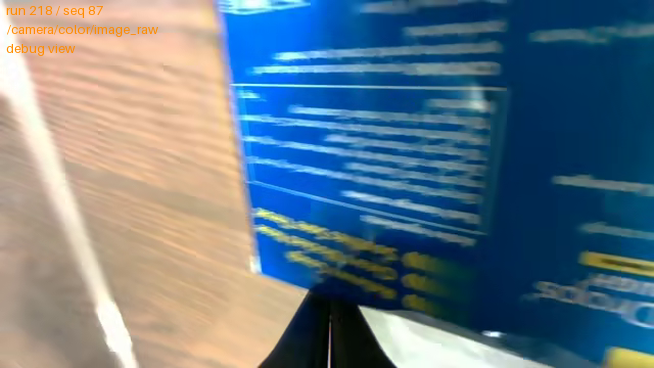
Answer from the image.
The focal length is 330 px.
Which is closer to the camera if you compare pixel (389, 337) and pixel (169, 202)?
pixel (389, 337)
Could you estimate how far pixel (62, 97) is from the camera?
6.2 inches
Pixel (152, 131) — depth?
5.5 inches
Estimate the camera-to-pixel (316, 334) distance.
2.6 inches
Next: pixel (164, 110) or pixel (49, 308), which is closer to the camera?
pixel (164, 110)
